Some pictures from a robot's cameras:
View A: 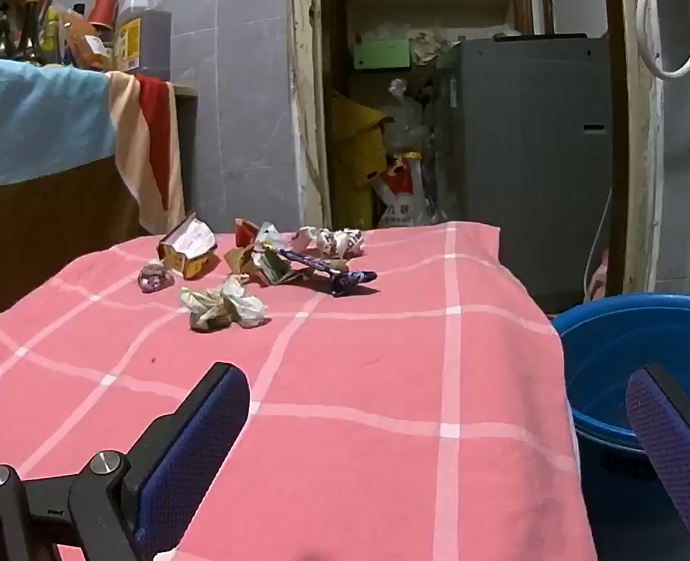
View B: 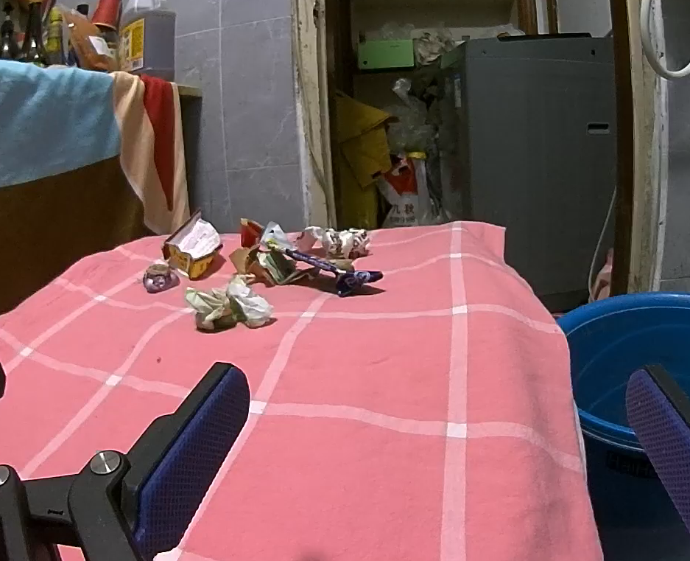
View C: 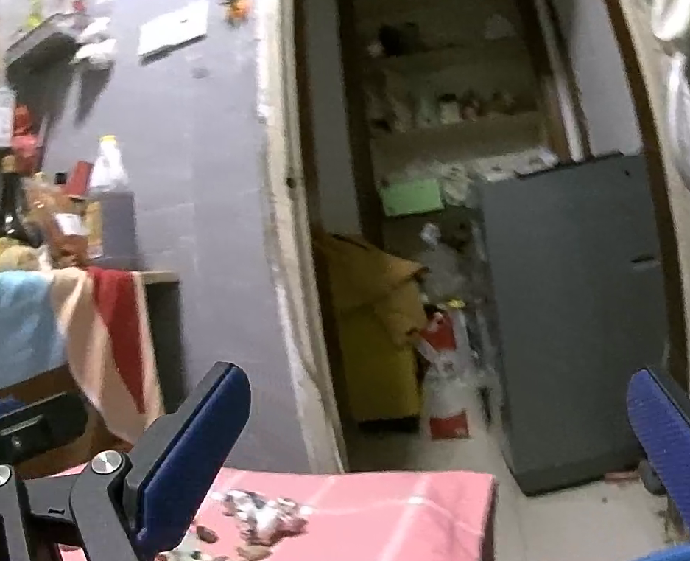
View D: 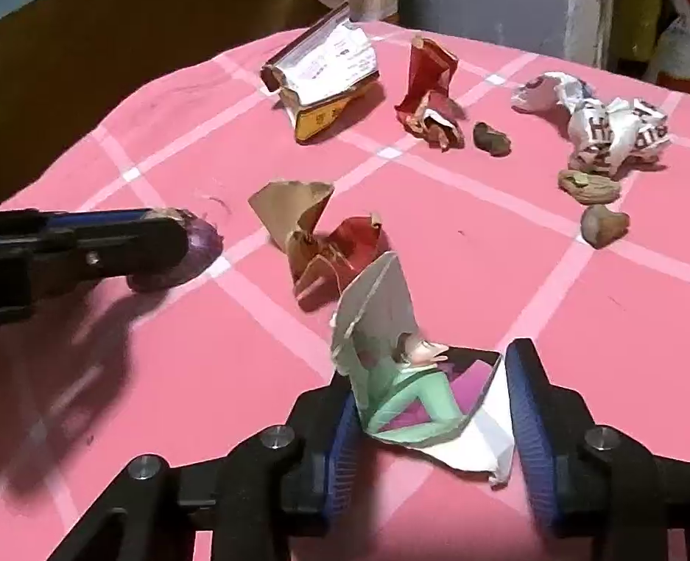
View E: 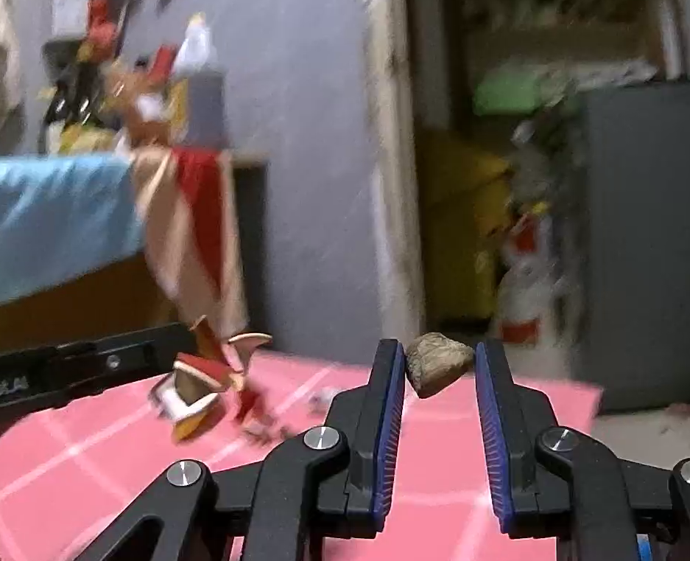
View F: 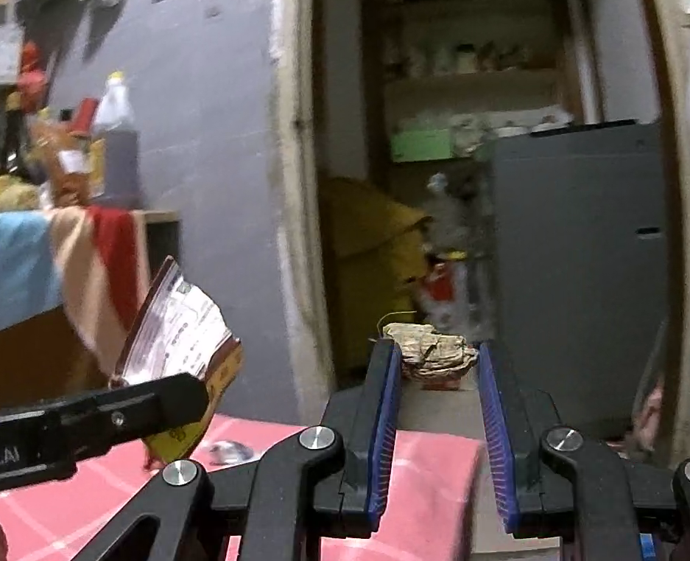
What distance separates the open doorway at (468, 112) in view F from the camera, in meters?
~1.83 m

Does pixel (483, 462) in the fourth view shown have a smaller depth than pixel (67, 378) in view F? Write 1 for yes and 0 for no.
1

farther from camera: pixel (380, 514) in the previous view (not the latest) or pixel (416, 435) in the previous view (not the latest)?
pixel (416, 435) in the previous view (not the latest)

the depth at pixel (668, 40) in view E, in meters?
~1.26 m

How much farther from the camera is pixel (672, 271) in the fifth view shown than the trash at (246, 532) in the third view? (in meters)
0.54 m

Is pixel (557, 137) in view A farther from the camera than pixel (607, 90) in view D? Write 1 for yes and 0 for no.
1

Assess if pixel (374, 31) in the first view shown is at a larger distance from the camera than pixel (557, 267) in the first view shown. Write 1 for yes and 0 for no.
1

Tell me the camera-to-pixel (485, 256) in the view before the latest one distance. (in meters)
~1.60 m

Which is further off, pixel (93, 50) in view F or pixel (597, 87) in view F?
pixel (597, 87) in view F

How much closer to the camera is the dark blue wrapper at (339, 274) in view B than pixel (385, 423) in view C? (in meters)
1.43 m

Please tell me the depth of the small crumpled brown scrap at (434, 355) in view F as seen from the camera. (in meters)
~0.13 m

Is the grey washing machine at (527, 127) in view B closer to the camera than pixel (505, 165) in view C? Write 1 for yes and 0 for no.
1

